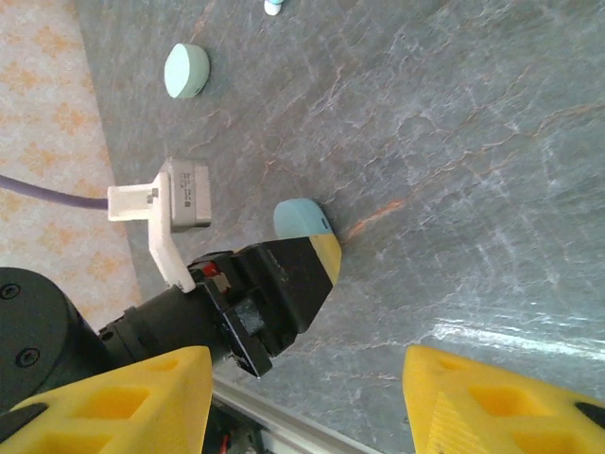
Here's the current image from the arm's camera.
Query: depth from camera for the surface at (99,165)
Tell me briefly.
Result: Depth: 717 mm.
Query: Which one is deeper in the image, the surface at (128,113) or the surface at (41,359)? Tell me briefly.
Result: Probably the surface at (128,113).
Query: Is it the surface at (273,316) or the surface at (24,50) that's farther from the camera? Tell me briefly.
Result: The surface at (24,50), by depth.
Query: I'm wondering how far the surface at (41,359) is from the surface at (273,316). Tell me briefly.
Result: roughly 108 mm
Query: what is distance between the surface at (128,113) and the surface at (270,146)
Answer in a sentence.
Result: I'd say 338 mm.
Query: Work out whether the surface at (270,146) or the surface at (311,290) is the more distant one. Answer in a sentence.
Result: I'd go with the surface at (270,146).
